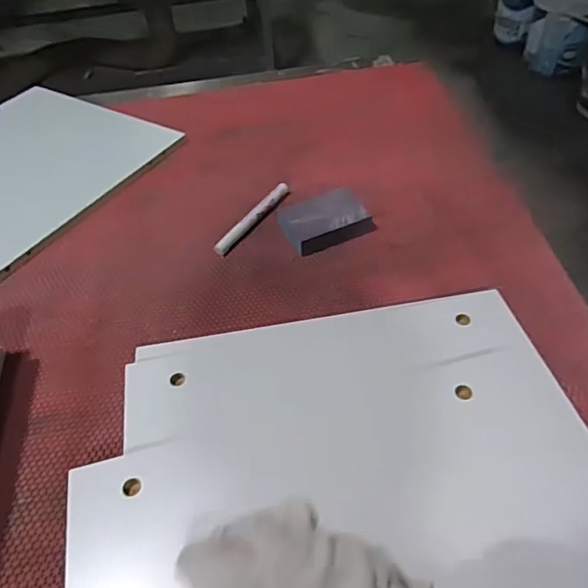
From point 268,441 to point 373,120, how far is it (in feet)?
1.70

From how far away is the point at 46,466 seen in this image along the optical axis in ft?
1.53

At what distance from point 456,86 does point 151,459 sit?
1889 mm

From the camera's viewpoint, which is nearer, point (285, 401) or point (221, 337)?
point (285, 401)

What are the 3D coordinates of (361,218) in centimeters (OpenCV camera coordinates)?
(8.2, -9.1, 61.7)

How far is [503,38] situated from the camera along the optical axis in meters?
2.31

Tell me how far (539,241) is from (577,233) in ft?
4.74

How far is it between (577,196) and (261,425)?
73.93 inches

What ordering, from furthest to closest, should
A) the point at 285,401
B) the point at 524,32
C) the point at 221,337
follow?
1. the point at 524,32
2. the point at 221,337
3. the point at 285,401

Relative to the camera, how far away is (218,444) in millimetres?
448

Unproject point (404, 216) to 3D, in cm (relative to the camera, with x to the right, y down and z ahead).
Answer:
(14.4, -10.1, 66.3)

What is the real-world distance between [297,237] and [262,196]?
10.5cm

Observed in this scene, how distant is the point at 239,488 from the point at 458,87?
1888 mm

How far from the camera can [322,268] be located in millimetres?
604

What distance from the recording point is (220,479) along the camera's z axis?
0.43 metres

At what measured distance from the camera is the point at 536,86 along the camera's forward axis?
6.816 ft

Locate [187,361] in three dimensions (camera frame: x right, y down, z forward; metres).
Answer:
(-0.107, 0.067, 0.508)

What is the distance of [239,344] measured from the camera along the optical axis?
523mm

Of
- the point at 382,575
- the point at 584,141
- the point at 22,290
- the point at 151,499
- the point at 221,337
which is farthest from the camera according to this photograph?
the point at 584,141

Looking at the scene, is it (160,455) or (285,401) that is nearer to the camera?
(160,455)

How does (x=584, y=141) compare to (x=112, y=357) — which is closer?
(x=112, y=357)

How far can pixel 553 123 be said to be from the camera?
1.99 m

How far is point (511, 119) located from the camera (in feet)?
6.82
